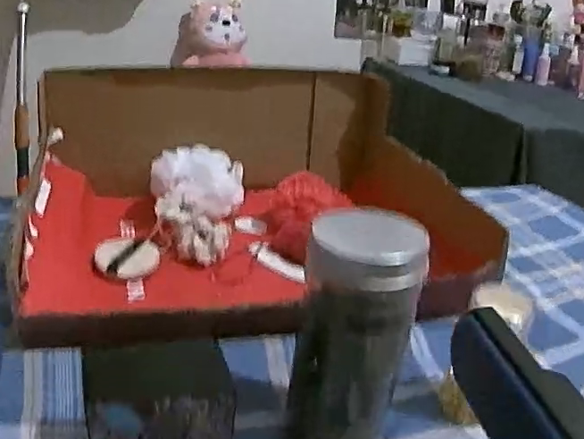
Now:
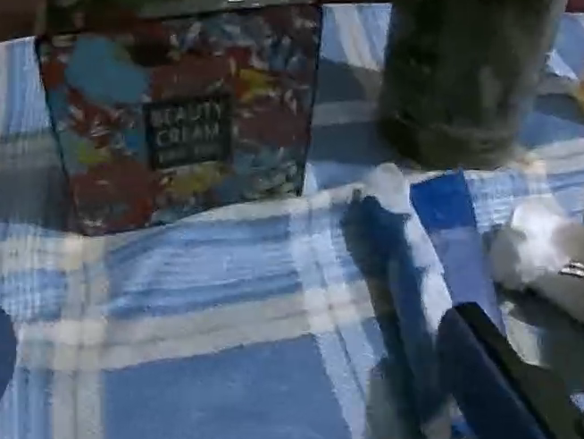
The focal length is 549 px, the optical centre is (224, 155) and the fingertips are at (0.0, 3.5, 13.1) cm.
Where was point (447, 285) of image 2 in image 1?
out of view
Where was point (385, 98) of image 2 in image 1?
[287, 413]
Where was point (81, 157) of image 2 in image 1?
out of view
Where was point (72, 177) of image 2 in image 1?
out of view
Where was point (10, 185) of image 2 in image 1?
out of view
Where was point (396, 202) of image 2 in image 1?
out of view
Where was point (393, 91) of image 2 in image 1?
[290, 413]
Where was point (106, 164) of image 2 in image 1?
out of view
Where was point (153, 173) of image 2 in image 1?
out of view
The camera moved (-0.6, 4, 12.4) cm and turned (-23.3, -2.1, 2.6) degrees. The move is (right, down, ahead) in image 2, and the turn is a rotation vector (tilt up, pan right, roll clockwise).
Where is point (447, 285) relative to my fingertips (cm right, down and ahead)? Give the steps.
In image 1: out of view, so can't triangulate
Depth ≈ 12.4 cm
Right of the camera ≈ 5.5 cm
Down from the camera ≈ 3.2 cm
From the fingertips = (right, down, depth) - fingertips = (5.5, 3.2, 12.4) - (0.0, 3.5, 13.1) = (5.5, -0.3, -0.7) cm
Between the fingers? no
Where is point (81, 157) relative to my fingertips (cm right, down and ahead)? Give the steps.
In image 1: out of view, so can't triangulate
Depth ≈ 13.6 cm
Right of the camera = (x - centre x) · depth / focal length = (81 - 224) · 13.6 / 549 = -3.5 cm
Down from the camera = (y - centre y) · depth / focal length = (157 - 155) · 13.6 / 549 = 0.0 cm
From the fingertips = (right, down, depth) - fingertips = (-3.5, 0.0, 13.6) - (0.0, 3.5, 13.1) = (-3.5, -3.5, 0.5) cm
Between the fingers? no
